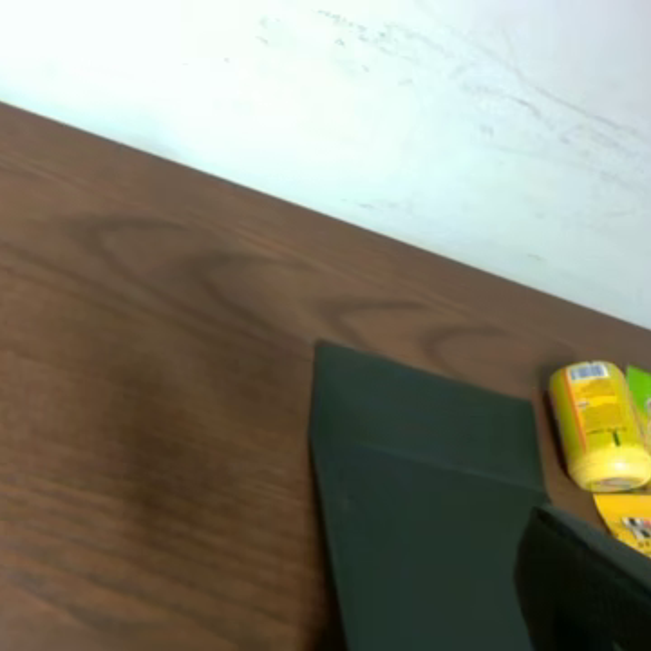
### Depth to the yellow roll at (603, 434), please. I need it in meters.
~0.445 meters

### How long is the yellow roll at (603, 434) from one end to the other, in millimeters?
~101 millimeters

